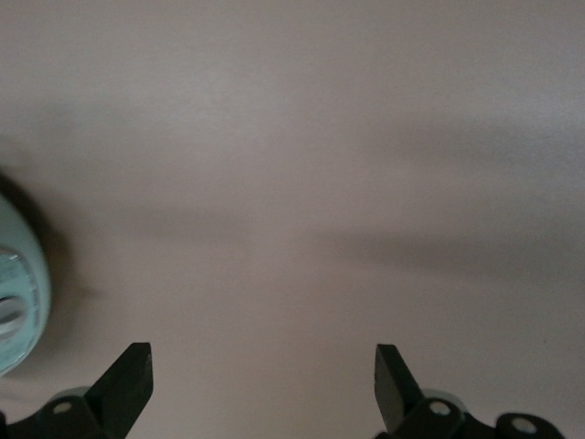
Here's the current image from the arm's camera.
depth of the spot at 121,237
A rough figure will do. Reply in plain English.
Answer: Maybe 39 centimetres.
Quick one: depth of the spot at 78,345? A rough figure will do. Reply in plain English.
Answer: The depth is 43 centimetres.
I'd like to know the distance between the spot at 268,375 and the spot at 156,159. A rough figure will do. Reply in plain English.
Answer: They're about 25 centimetres apart.
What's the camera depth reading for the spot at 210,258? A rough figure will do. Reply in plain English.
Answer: The depth is 38 centimetres.
